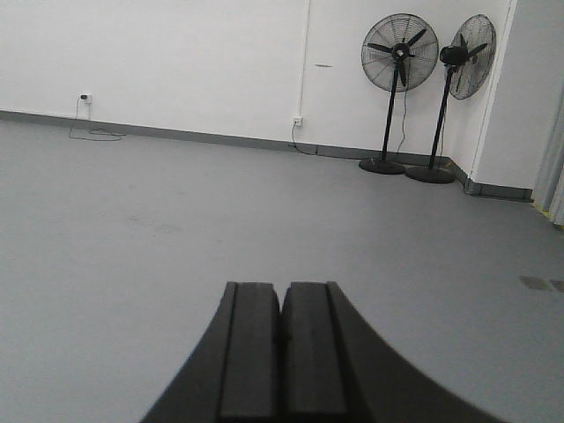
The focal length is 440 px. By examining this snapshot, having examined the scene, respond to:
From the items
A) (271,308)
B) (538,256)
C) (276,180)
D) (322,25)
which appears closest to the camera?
(271,308)

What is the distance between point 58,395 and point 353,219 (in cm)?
180.2

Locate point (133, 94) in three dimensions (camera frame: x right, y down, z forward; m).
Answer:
(-1.392, -0.935, 4.122)

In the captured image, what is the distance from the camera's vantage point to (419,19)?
11.583 feet

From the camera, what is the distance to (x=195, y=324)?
5.180ft

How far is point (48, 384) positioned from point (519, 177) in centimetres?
304.8

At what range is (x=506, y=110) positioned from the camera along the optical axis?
299.3 cm

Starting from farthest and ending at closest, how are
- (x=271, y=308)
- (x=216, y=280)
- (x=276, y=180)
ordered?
(x=276, y=180), (x=216, y=280), (x=271, y=308)

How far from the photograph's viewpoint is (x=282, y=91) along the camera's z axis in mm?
3915

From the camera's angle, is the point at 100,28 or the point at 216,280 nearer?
the point at 216,280

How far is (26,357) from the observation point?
1.366m

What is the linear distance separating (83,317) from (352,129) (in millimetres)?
2887

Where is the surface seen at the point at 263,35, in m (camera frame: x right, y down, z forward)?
(-0.169, -1.370, 3.794)

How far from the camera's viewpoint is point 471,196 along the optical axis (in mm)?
3213

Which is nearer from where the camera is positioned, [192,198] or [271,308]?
[271,308]

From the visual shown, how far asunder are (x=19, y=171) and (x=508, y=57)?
10.946 ft

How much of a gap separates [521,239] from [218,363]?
280.5cm

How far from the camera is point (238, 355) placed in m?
0.095

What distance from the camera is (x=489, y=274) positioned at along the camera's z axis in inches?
83.28

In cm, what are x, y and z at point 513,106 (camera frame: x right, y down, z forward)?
(154.3, -59.3, 297.1)

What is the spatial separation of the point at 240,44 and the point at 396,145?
163.0cm

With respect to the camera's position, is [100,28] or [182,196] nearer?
[182,196]

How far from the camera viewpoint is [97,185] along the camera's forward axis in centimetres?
287.5
